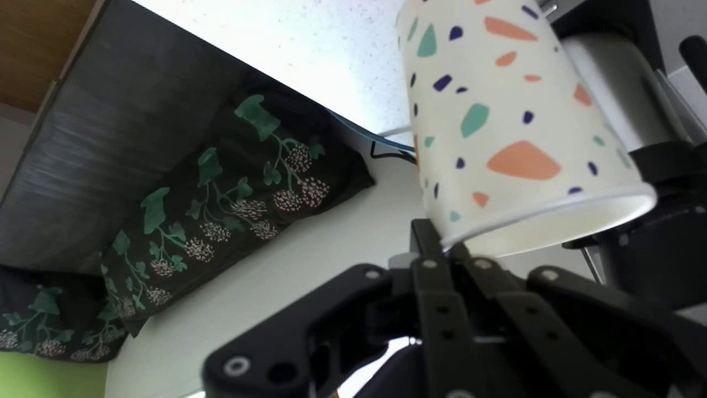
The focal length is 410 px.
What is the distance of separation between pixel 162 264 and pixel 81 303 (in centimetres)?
62.1

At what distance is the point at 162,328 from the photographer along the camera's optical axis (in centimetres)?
136.5

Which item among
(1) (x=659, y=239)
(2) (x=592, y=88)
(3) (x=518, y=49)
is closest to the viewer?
(3) (x=518, y=49)

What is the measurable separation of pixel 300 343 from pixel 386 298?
0.117 feet

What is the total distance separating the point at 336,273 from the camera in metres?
0.859

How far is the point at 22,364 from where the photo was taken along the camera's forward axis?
1464mm

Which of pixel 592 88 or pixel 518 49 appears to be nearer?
pixel 518 49

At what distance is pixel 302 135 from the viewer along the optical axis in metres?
0.836

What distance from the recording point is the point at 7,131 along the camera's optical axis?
1526 millimetres

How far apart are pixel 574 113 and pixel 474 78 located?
0.121 feet

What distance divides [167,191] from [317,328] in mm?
1126

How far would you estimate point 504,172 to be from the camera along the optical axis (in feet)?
0.435

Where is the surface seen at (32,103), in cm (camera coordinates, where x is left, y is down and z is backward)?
(121.9, -36.6, -152.4)

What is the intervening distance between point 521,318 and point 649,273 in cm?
28.6

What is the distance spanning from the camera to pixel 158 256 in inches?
44.86

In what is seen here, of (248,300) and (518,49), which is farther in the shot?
(248,300)

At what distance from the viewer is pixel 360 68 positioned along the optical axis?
42.9 cm

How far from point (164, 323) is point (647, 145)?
4.712ft

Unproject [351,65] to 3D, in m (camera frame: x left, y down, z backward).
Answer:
(0.005, -0.141, -0.424)

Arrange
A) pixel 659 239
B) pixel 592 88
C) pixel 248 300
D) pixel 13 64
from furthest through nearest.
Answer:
pixel 13 64 > pixel 248 300 > pixel 592 88 > pixel 659 239

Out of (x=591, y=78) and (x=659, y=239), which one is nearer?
(x=659, y=239)

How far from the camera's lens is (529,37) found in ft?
0.515

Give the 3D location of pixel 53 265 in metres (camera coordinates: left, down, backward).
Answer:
(1.072, 0.229, -1.434)
